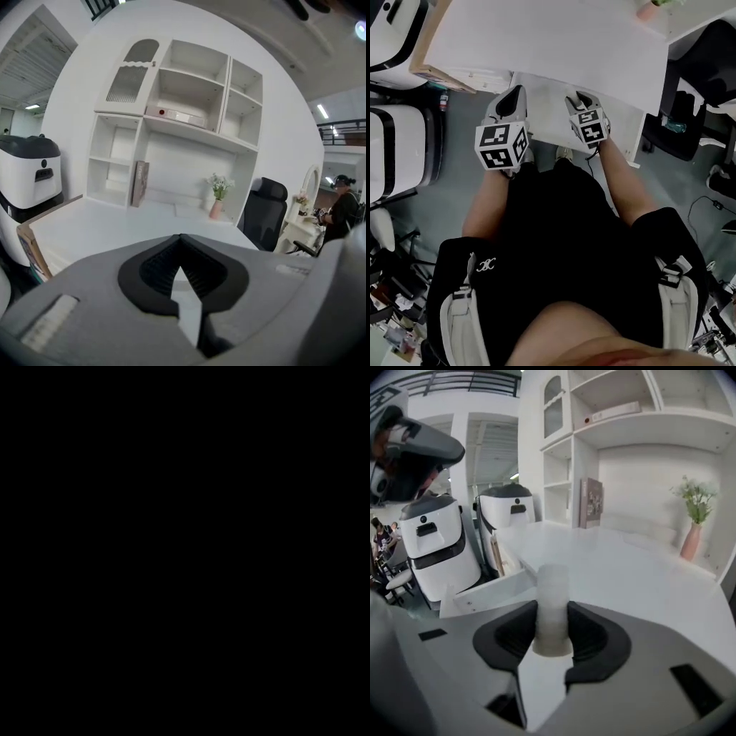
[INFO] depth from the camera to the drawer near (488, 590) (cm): 27
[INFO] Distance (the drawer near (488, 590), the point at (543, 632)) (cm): 25
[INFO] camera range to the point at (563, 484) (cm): 57
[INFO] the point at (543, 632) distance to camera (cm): 9
